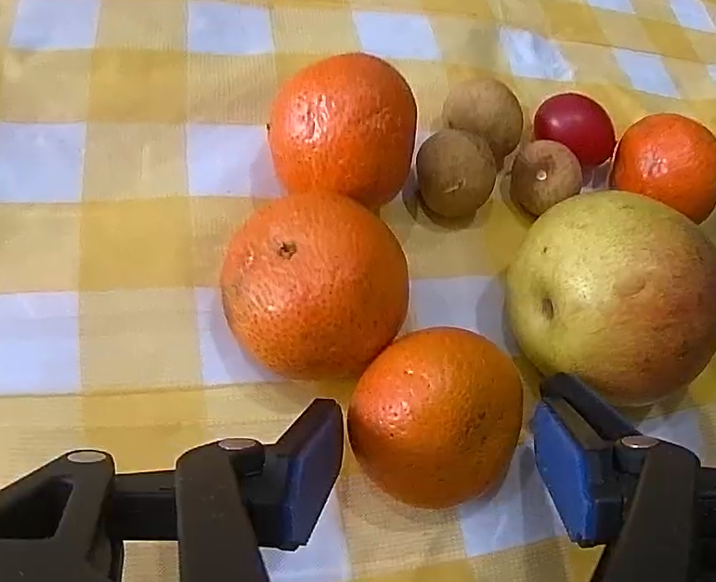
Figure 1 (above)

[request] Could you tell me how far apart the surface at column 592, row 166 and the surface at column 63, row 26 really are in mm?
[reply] 194 mm.
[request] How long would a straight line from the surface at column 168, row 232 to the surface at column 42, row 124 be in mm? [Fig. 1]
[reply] 55 mm.
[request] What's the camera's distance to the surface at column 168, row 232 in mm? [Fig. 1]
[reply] 190 mm.
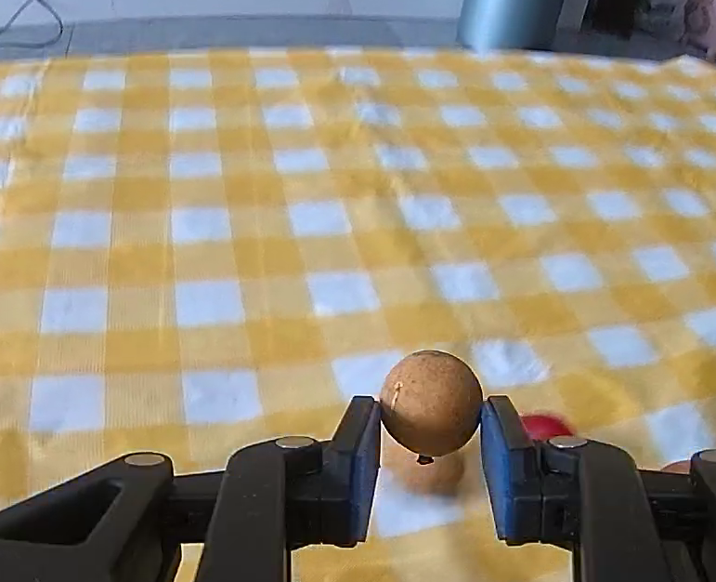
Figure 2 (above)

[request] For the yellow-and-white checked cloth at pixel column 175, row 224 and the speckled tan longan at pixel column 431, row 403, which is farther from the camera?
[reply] The yellow-and-white checked cloth.
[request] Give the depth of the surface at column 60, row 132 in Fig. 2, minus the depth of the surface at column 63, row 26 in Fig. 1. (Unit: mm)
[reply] 185 mm.
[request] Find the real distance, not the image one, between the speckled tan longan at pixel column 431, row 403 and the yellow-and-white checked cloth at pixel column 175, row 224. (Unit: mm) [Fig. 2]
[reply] 230 mm.
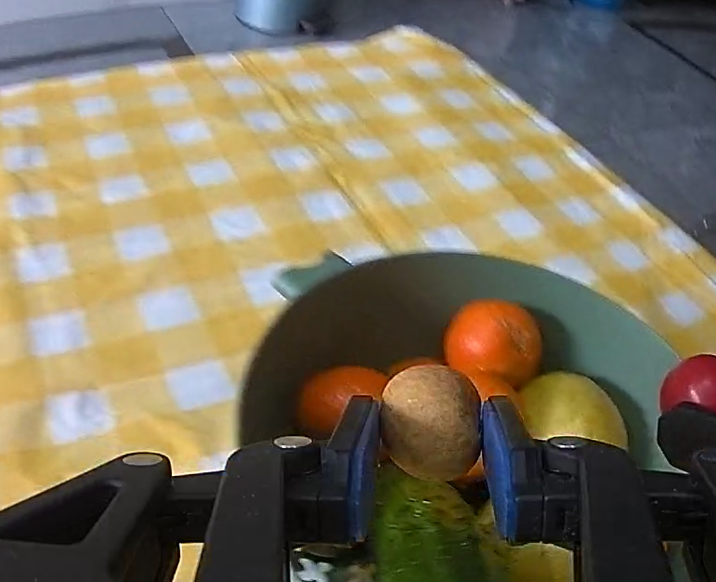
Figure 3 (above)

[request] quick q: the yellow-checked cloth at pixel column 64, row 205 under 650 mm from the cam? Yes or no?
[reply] Yes.
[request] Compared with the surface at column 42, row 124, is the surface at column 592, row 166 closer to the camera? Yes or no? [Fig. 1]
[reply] No.
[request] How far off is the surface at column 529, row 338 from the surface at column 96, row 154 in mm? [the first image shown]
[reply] 135 mm.
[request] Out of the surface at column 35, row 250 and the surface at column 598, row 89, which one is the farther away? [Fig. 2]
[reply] The surface at column 598, row 89.
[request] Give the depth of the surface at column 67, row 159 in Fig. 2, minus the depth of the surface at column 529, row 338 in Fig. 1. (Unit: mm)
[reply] 191 mm.
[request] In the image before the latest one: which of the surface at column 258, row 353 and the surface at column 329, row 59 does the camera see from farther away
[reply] The surface at column 329, row 59.
